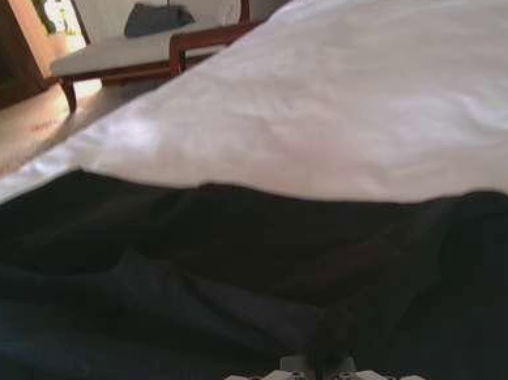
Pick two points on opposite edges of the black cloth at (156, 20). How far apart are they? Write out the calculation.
Real span ≈ 45.5 cm
Edge pixels: (128, 20), (193, 20)
Span in the image = 193 − 128 = 65 px
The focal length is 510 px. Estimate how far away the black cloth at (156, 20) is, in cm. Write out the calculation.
Distance from the camera = focal length × real span / span in the image = 510 × 45.5 / 65 = 357.0 cm
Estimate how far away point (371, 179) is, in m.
0.489
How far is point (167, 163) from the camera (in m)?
0.608
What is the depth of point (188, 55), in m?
2.120
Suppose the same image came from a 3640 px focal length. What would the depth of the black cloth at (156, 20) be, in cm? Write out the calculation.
Distance from the camera = focal length × real span / span in the image = 3640 × 45.5 / 65 = 2548.0 cm
